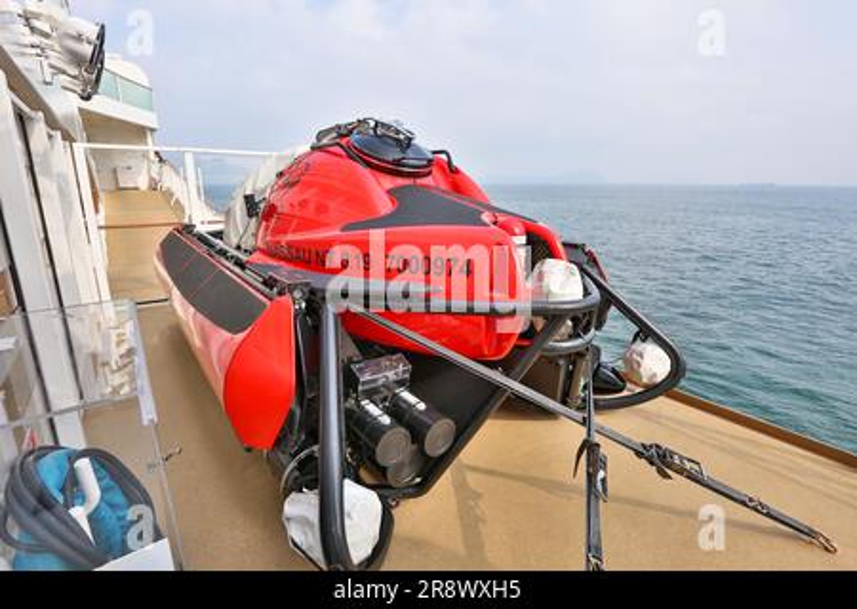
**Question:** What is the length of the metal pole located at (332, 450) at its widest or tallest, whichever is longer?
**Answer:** about 0.74 m

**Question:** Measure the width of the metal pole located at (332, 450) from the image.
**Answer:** about 0.06 m

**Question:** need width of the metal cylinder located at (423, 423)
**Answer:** about 0.11 m

